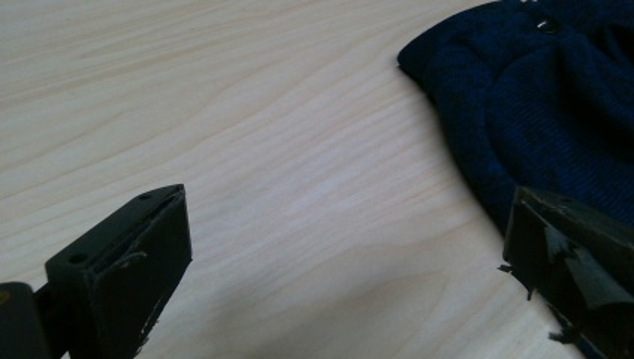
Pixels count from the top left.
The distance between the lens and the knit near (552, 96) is 6.1 inches.
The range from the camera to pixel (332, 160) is 5.9 inches.
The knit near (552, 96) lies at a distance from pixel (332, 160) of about 4.4 inches.
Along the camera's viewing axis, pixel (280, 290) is 4.7 inches out.
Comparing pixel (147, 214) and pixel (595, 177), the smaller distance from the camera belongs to pixel (147, 214).
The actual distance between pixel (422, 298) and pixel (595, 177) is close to 3.7 inches.
